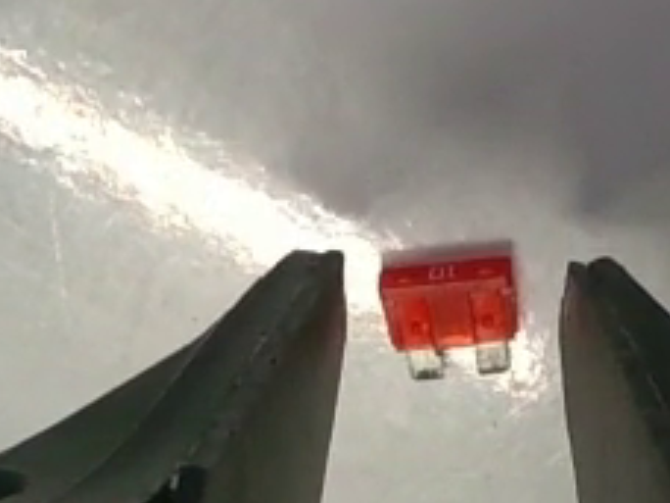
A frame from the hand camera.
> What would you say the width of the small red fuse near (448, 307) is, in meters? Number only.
0.018
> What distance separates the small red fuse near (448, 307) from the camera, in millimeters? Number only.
164
